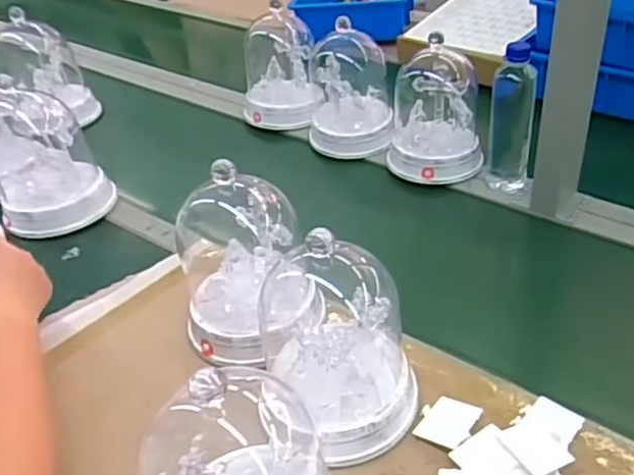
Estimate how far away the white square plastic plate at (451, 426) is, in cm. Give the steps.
Opposite edges: (422, 410), (471, 429)
Real size: about 5.1 cm
Size in the image = sqrt((471 - 422)^2 + (429 - 410)^2) = 53 px
Focal length: about 610 px
Depth = focal length * real size / size in the image = 610 * 5.1 / 53 = 58.7 cm
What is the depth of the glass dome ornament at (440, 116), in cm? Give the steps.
Opposite edges: (435, 31), (435, 184)
Real size: about 23.6 cm
Size in the image = 184 - 31 = 153 px
Depth = focal length * real size / size in the image = 610 * 23.6 / 153 = 94.1 cm
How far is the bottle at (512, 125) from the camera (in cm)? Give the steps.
Opposite edges: (519, 40), (504, 191)
Real size: about 21.7 cm
Size in the image = sqrt((519 - 504)^2 + (191 - 40)^2) = 152 px
Depth = focal length * real size / size in the image = 610 * 21.7 / 152 = 87.1 cm
